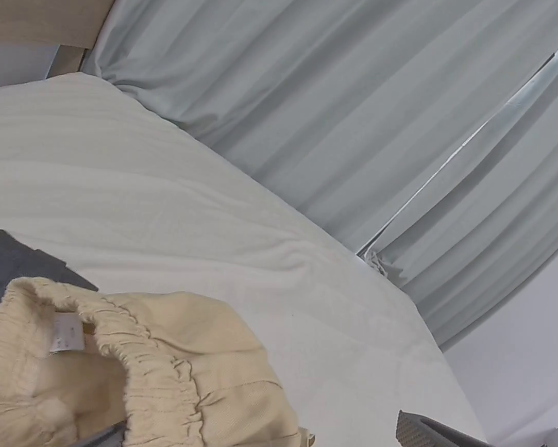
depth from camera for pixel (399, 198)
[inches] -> 48.1in
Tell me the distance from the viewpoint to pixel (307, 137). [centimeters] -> 106.2cm
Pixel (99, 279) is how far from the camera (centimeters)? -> 24.9cm
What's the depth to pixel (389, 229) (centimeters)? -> 131.8cm
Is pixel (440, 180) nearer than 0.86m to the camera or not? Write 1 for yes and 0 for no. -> 0
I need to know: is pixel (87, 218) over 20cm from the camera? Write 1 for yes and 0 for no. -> 1
